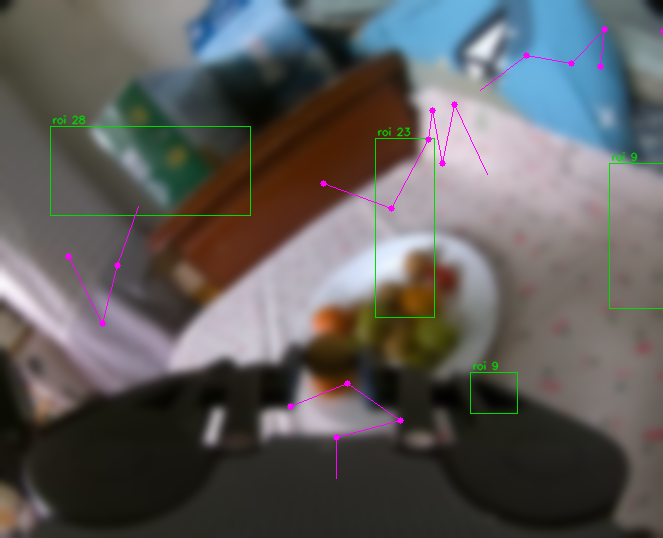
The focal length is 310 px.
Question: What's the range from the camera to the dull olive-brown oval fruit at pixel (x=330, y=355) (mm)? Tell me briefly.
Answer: Maybe 132 millimeters.

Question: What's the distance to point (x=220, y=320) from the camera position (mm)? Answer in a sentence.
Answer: I'd estimate 471 millimeters.

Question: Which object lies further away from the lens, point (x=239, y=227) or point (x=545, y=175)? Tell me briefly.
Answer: Probably point (x=239, y=227).

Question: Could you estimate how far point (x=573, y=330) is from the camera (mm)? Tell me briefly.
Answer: 162 millimeters from the camera.

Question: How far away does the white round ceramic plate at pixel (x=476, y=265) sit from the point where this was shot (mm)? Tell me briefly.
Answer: 240 millimeters or so.

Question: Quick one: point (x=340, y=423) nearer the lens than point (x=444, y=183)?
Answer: Yes.

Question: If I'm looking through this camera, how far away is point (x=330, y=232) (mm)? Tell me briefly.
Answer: Looks like 439 millimeters.

